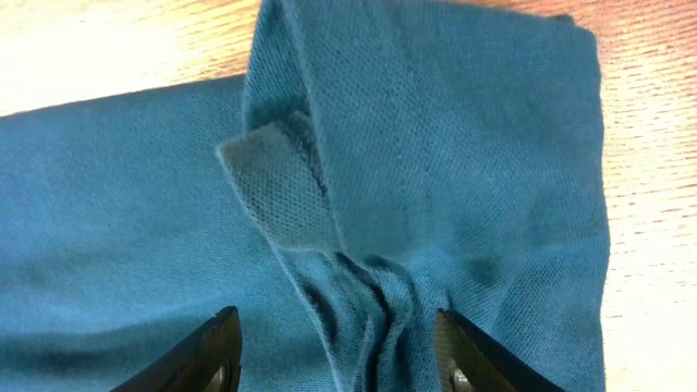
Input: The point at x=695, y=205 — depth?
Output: Roughly 5.4 in from the viewpoint.
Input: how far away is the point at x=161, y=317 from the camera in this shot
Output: 6.5 in.
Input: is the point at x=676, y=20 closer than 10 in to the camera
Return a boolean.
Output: true
